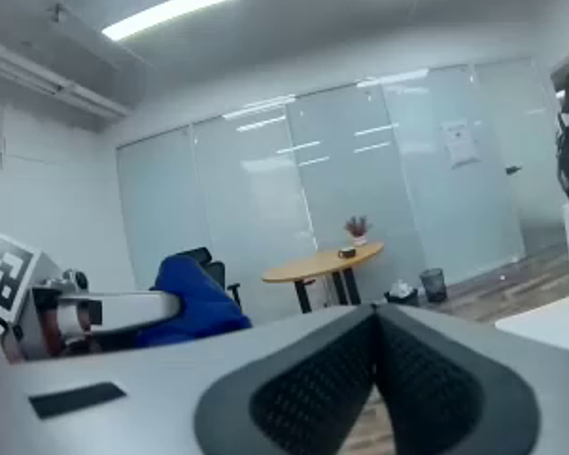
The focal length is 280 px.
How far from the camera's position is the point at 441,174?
8.553 feet

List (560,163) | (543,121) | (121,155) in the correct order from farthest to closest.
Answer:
1. (121,155)
2. (543,121)
3. (560,163)

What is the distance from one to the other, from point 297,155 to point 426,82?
1655 mm

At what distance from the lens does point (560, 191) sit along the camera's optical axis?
7.505 feet

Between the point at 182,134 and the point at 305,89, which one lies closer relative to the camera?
the point at 305,89

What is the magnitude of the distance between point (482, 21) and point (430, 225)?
2.686 metres

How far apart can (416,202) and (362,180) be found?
0.620 meters

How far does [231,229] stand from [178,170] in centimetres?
89.7

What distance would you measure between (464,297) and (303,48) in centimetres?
313.2

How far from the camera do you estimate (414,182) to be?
8.785ft

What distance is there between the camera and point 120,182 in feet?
11.311

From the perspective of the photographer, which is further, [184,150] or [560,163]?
[184,150]

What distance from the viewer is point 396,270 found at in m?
2.778

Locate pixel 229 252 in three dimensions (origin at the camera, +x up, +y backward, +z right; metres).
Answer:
(-0.260, -3.165, -0.574)

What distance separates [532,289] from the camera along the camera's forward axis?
1814 mm

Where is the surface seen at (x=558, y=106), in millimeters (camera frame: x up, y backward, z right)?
(1364, -2164, 3248)

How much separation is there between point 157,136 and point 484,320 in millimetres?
3744

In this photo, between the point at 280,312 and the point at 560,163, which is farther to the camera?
the point at 280,312

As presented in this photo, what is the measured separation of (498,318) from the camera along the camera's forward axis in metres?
1.732

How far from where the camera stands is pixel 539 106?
7.402ft

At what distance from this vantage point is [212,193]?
3.171m

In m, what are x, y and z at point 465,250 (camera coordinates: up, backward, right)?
(-0.313, -2.600, 1.845)

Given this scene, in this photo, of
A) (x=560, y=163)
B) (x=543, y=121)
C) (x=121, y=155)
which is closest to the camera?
(x=560, y=163)
